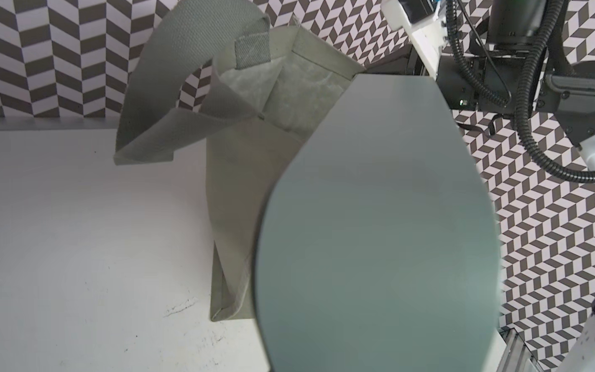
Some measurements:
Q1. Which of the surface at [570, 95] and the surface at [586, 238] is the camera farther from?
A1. The surface at [586, 238]

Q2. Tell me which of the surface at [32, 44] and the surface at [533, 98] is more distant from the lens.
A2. The surface at [32, 44]

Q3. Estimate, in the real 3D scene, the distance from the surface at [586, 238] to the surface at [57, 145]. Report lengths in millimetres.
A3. 974mm

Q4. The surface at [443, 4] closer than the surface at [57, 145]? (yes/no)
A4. Yes

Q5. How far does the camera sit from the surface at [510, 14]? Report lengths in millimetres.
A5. 235mm

